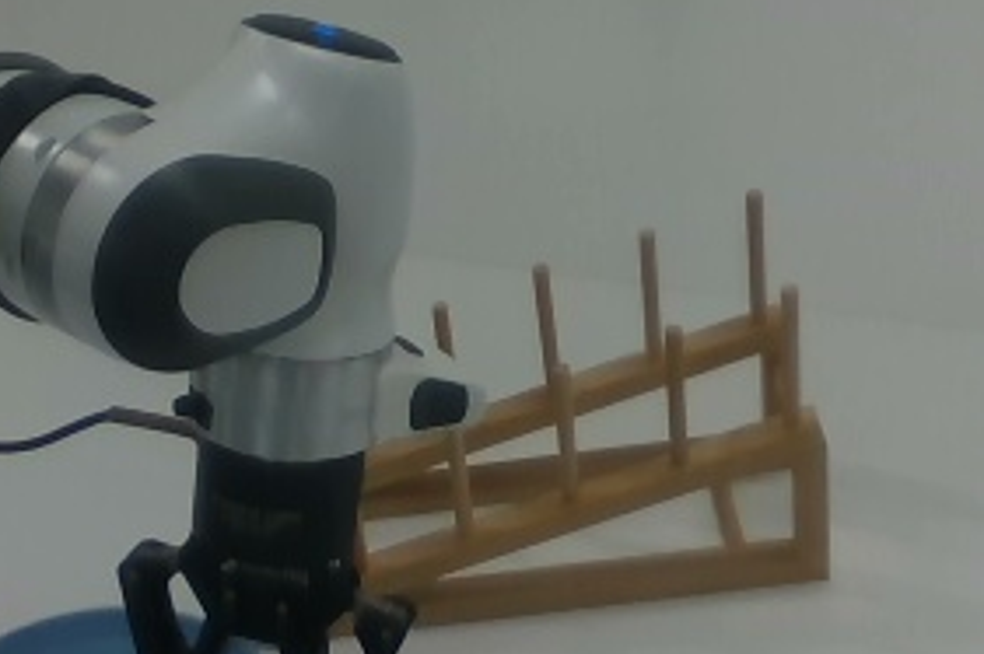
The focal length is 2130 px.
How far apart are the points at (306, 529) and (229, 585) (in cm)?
5.6
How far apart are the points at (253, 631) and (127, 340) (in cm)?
20.8
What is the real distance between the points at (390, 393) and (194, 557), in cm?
12.6
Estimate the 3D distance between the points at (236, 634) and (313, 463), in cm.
9.5
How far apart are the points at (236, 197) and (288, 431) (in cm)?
12.9
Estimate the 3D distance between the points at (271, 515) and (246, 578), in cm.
5.5
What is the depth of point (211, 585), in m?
0.96
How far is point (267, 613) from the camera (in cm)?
95.8
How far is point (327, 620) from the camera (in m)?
0.95
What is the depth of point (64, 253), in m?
0.80
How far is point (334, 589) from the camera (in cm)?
94.4
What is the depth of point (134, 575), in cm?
96.9
